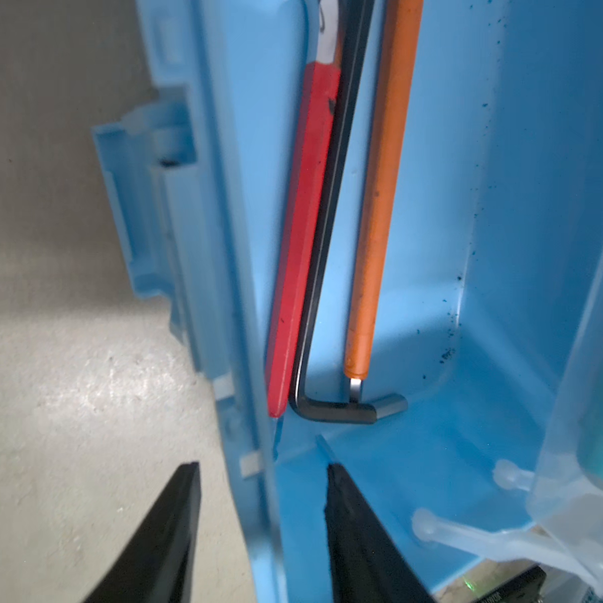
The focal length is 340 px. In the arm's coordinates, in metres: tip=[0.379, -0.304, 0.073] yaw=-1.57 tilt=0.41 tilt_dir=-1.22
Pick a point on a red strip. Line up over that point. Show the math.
Red strip: pixel (321, 76)
Going straight down, the gripper lands at: (258, 486)
Offset right in the image ≈ 0.039 m
Offset up in the image ≈ 0.106 m
Image right, in the arm's axes = (cos(yaw), sin(yaw)) = (cos(-1.57), sin(-1.57)) = (0.001, -1.000)
Image up, in the arm's axes = (-sin(yaw), cos(yaw)) = (1.000, 0.001)
Move = offset right * image right + offset up * image up = 0.039 * (0.001, -1.000) + 0.106 * (1.000, 0.001) = (0.106, -0.039) m
New position = tip + move = (0.379, -0.304) + (0.106, -0.039) = (0.485, -0.343) m
Length of the move = sqrt(0.106^2 + (-0.039)^2) = 0.113 m
Lined up before the move (within 0.02 m)? 0.113 >= 0.02, so no
